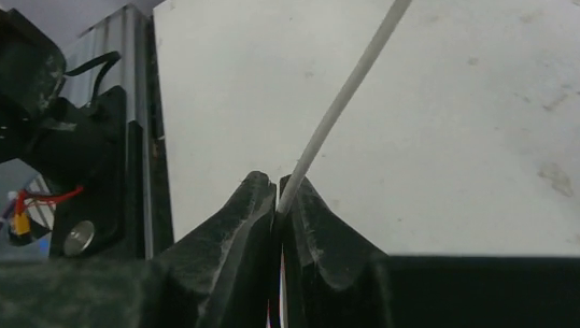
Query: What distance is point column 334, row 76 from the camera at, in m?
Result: It's 0.359 metres away.
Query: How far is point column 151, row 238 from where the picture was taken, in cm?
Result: That's 35.6 centimetres.
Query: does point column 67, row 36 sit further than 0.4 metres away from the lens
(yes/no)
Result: yes
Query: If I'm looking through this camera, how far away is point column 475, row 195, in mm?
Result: Point column 475, row 195 sits about 254 millimetres away.
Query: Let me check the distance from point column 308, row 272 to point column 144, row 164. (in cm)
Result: It's about 35.6 centimetres.
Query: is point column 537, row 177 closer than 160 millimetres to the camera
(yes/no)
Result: no
